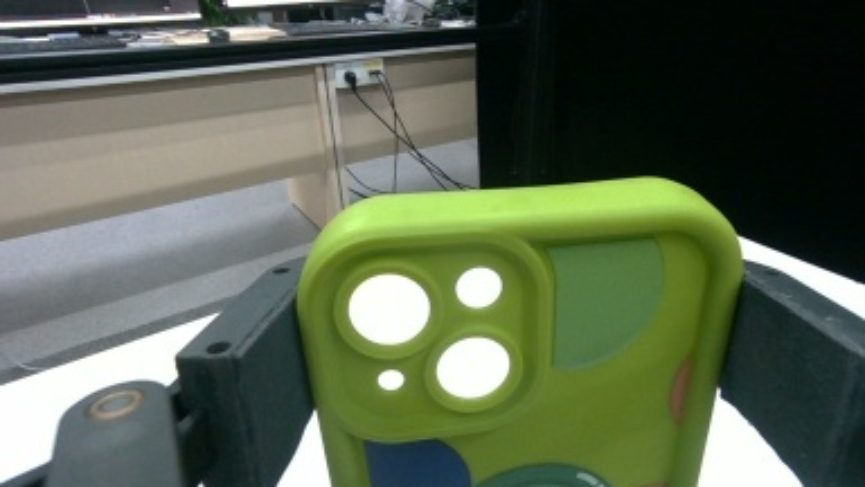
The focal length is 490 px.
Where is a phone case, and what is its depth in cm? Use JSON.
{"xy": [514, 312], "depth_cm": 7.8}
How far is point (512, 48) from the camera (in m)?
1.38
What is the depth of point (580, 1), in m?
1.27
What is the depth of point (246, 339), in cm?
6.8
